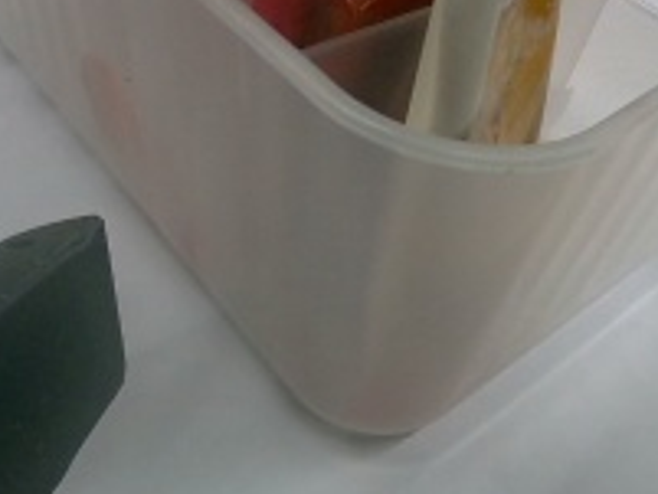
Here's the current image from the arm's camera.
(1) Which is nearest the camera out of the spot at (384, 50) and the spot at (122, 253)?
Solution: The spot at (384, 50).
(2) How far is the spot at (525, 479) from me, looking through this camera?
Solution: 15.0cm.
(3) Which is farther away in this picture, the spot at (401, 485) or the spot at (387, 155)?
Solution: The spot at (401, 485).
(4) Which of the spot at (67, 338) and the spot at (175, 47) is at the front, depth-wise?
Solution: The spot at (67, 338).
(5) In the actual world, the spot at (67, 338) is how far from the spot at (175, 47)?
Solution: 5.3cm.
(6) Give an estimate of the distance between the spot at (387, 155) and the spot at (384, 50).
Solution: 7.9cm.
